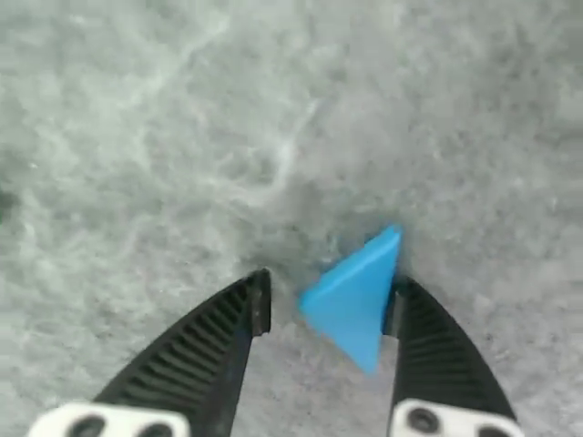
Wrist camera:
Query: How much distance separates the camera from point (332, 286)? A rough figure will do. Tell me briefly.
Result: The camera sees point (332, 286) at a depth of 12 cm.
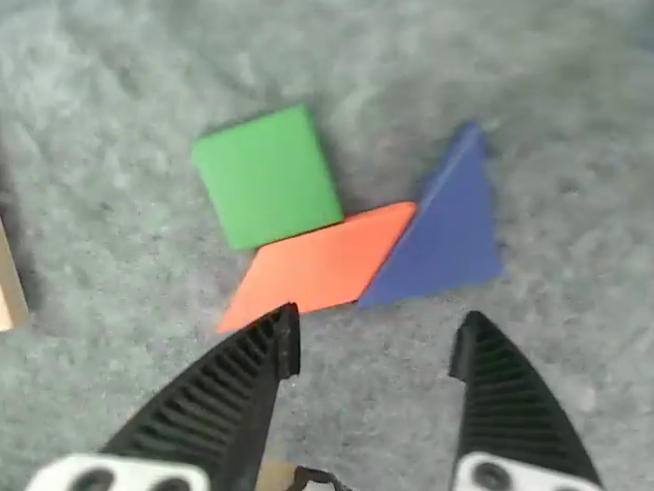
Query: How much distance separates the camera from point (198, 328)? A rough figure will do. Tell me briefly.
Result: The camera sees point (198, 328) at a depth of 17 cm.
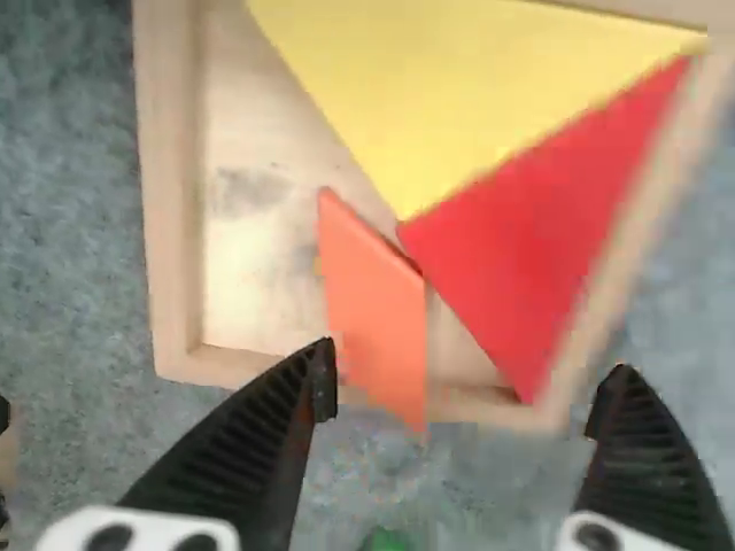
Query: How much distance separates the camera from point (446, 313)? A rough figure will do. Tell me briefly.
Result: The camera sees point (446, 313) at a depth of 16 cm.
